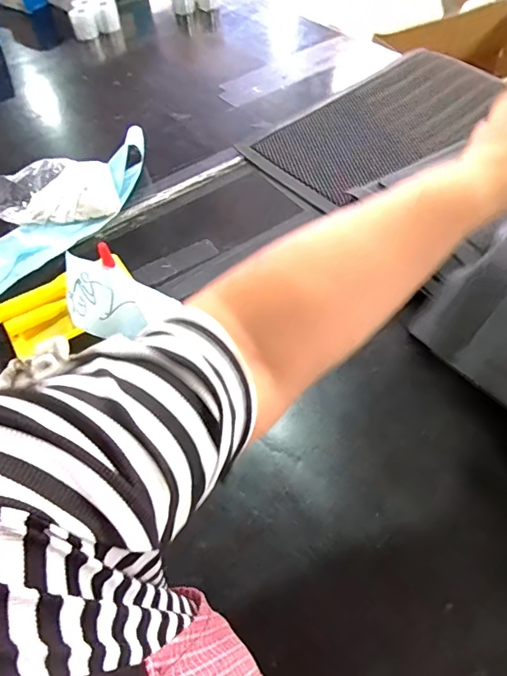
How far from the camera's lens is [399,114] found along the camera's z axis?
3.415 feet

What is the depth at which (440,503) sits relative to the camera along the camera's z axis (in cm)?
55.6

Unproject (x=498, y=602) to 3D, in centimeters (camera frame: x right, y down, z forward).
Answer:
(25.3, 27.3, 49.0)

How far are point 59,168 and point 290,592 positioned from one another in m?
0.77

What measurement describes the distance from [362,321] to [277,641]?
365mm

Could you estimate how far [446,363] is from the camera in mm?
651

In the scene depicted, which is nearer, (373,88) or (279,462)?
(279,462)

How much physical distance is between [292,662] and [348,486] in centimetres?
19.2

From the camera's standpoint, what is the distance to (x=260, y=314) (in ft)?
1.01

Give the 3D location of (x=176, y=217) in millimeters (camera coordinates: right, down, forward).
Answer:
(-143, -223, 853)

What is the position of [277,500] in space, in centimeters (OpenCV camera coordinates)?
(2.8, 19.6, 56.4)

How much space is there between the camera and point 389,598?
19.95 inches

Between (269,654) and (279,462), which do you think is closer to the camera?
(269,654)

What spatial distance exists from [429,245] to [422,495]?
35.9 centimetres

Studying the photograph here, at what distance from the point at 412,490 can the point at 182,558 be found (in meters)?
0.28

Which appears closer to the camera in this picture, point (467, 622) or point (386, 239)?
point (386, 239)

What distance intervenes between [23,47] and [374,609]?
5.854ft

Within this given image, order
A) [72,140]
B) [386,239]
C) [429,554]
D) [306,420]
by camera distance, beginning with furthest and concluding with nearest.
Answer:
[72,140] → [306,420] → [429,554] → [386,239]

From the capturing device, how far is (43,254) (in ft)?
2.67

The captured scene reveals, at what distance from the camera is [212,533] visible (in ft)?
1.78

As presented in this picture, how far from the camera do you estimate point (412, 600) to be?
50.4 centimetres

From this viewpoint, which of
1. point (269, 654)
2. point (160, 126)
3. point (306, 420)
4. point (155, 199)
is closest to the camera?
point (269, 654)

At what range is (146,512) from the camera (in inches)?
8.58
